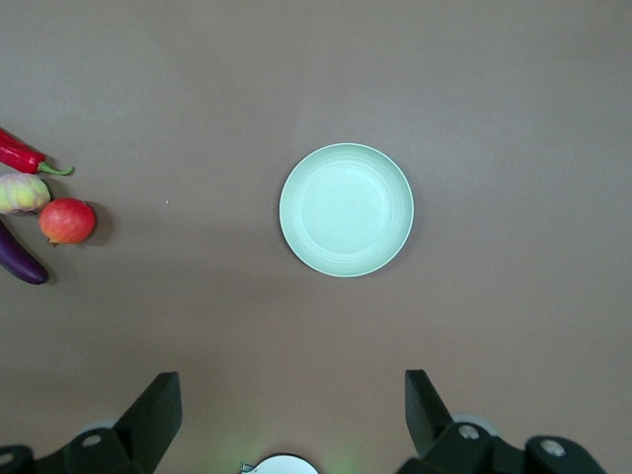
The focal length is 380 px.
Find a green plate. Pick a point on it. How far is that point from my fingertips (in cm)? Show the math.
Where the fingertips would meet: at (293, 377), depth: about 16.4 cm
Green plate: at (346, 208), depth: about 65.4 cm
Forward = object depth - fingertip depth = 65.4 - 16.4 = 49.0 cm
Right of the fingertips: about 5.8 cm
Down from the fingertips: about -11.0 cm
Straight-line distance = sqrt(forward^2 + right^2 + down^2) = sqrt(49.0^2 + 5.8^2 + (-11.0)^2) = 50.6 cm
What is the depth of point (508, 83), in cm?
62.4
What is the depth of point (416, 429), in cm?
13.4
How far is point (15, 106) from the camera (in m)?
0.656
